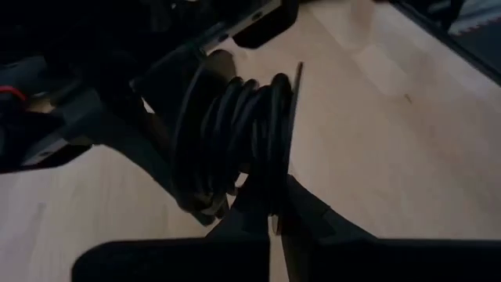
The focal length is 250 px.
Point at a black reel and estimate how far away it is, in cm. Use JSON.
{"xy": [232, 139], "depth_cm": 9.7}
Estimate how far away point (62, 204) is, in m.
0.267
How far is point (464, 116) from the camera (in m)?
0.254
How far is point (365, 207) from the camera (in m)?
0.217
